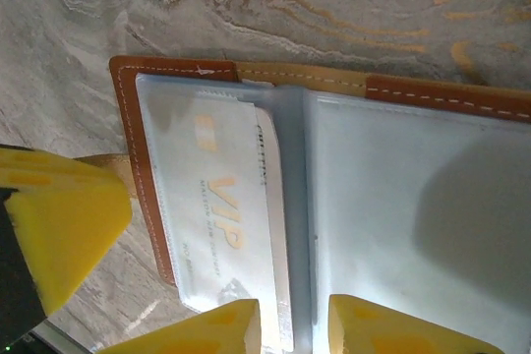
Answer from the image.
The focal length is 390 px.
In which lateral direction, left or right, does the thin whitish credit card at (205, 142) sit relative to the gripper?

left

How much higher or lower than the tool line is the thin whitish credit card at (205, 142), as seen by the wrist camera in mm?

up by 30 millimetres

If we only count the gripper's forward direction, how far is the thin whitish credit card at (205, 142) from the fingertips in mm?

39 millimetres

